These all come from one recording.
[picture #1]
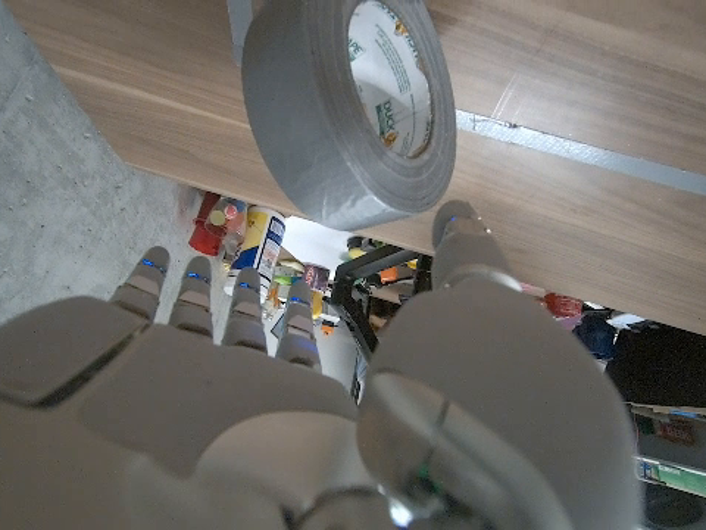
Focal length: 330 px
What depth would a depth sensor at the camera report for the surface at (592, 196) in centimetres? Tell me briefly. Roughly 35.2 centimeters.
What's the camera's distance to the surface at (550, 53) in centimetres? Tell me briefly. Maybe 23.5 centimeters.
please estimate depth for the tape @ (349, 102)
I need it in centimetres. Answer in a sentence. The depth is 15.3 centimeters.
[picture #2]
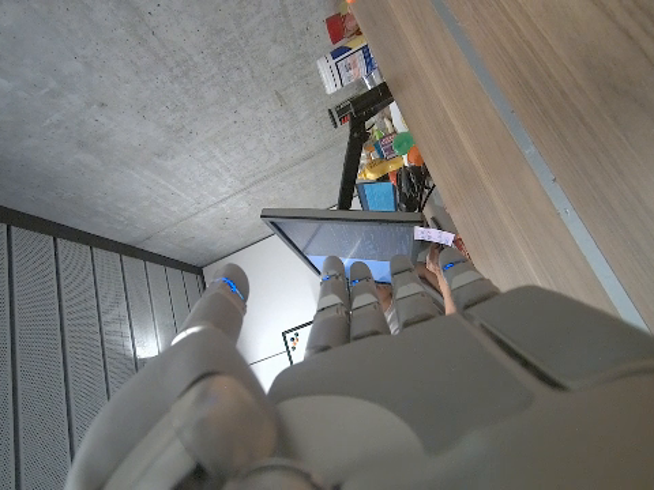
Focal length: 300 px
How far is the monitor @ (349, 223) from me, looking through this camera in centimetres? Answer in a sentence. I'd estimate 68.2 centimeters.
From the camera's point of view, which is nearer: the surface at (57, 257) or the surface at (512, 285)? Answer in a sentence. That would be the surface at (512, 285).
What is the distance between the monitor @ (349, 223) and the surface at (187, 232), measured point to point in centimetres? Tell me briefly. Around 162.5 centimeters.
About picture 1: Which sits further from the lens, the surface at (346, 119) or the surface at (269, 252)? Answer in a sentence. The surface at (269, 252) is more distant.
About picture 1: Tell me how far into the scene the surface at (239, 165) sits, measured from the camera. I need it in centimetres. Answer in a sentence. The surface at (239, 165) sits about 41.3 centimeters away.
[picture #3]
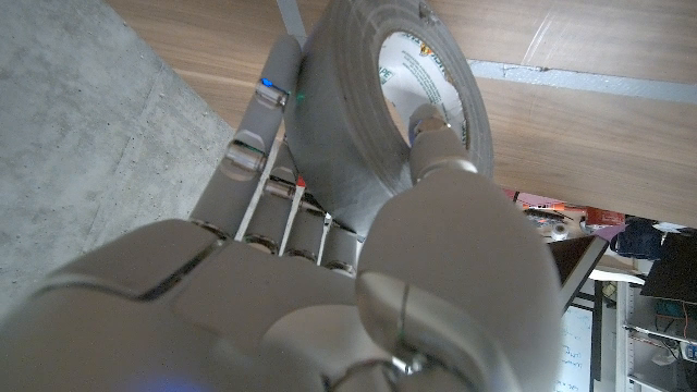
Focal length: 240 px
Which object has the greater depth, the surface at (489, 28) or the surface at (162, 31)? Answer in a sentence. That's the surface at (162, 31).
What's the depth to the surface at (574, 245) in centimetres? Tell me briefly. Maybe 53.2 centimeters.
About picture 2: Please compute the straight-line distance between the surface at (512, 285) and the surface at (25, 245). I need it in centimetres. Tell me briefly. 180.7 centimeters or so.
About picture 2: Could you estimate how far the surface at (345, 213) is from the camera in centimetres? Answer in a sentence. It's about 67.1 centimeters away.
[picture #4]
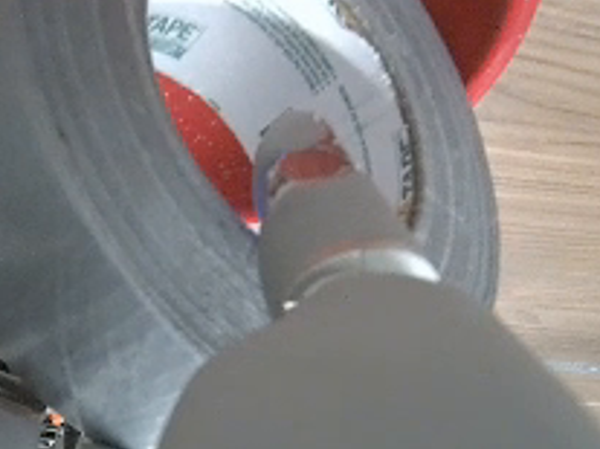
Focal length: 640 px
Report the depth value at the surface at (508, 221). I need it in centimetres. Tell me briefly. Somewhere near 40.7 centimeters.
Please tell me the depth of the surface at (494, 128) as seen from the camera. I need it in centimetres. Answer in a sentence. I'd say 33.2 centimeters.
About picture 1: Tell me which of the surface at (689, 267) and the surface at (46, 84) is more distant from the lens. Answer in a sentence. The surface at (689, 267) lies farther out.
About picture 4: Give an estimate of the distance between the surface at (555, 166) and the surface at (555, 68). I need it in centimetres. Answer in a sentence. They're about 7.2 centimeters apart.
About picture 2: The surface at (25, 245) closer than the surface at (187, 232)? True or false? True.
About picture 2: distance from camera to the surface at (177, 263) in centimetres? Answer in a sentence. The depth is 226.8 centimeters.
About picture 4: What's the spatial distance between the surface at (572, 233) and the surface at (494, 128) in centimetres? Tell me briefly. Just about 12.5 centimeters.
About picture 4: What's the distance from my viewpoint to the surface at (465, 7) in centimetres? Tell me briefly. 19.5 centimeters from the camera.
